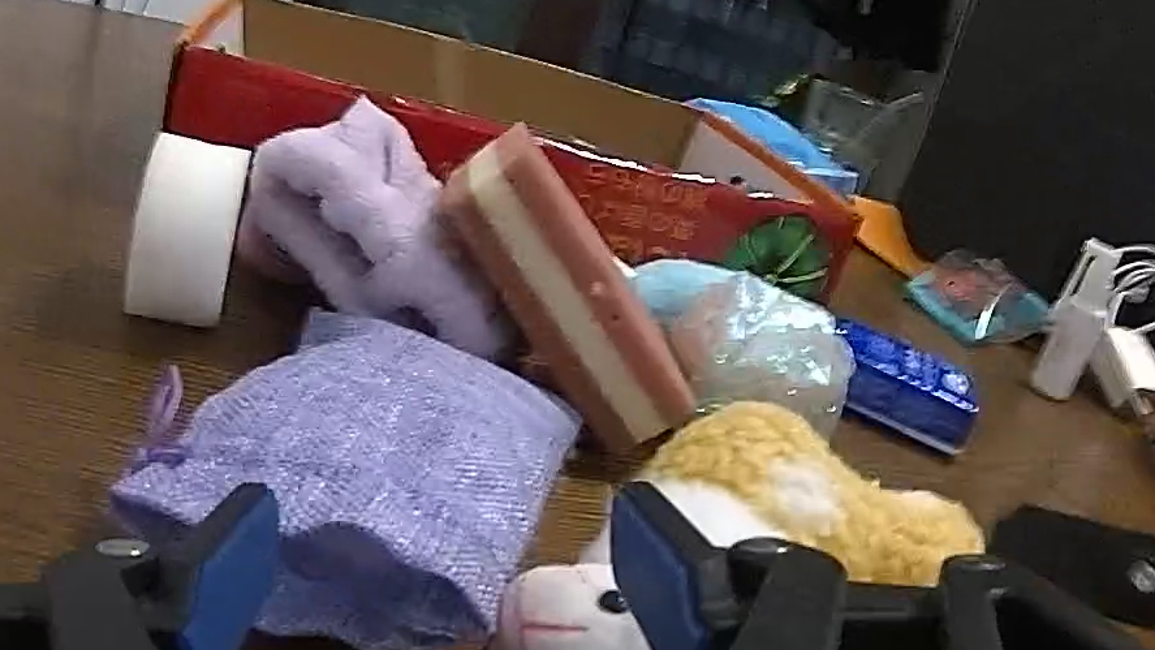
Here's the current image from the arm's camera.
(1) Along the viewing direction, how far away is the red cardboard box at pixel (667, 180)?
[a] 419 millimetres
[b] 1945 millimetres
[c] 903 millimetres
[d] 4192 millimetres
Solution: a
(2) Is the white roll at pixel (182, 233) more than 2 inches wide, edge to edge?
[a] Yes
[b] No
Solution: b
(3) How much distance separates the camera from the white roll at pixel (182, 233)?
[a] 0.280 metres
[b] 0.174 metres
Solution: a
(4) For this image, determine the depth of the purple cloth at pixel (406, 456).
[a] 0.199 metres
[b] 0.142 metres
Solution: a
